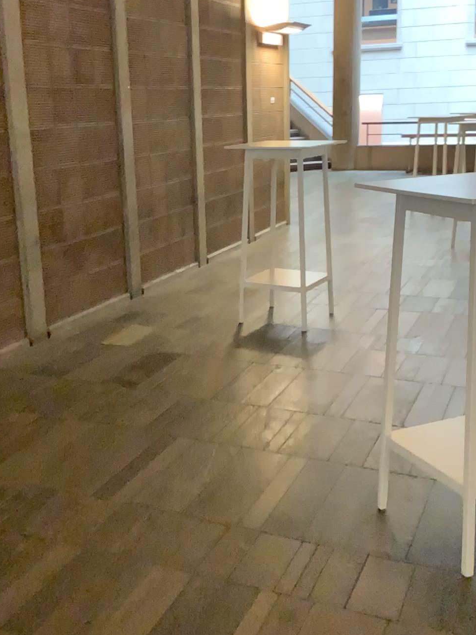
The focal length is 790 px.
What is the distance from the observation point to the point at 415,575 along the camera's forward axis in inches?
98.9

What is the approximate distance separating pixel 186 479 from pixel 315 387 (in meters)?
1.18

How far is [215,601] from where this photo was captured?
2.41 m

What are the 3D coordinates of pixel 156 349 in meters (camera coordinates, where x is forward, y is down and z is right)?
(4.67, 0.19, -0.48)

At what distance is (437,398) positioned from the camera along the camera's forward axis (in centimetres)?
382

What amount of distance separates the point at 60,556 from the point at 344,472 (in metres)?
1.17

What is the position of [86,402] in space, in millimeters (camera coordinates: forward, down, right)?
(3949, 420, -759)

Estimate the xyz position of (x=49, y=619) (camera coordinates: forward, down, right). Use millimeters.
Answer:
(2327, 877, -549)

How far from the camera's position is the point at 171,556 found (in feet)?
8.66

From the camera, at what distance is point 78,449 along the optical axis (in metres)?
3.42

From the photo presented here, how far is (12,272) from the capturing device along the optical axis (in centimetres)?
468

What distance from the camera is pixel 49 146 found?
4871 millimetres

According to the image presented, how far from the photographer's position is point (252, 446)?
3444 mm

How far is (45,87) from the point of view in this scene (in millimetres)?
4824
